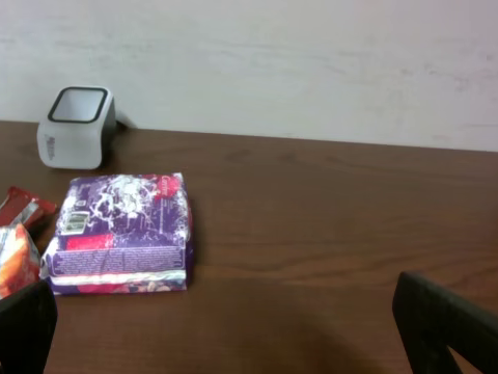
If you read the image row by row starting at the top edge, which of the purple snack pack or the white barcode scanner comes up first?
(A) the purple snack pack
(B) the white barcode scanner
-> (B) the white barcode scanner
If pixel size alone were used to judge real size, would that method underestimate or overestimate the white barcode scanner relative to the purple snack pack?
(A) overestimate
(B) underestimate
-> (B) underestimate
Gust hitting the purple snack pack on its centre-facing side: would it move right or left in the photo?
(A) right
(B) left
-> (B) left
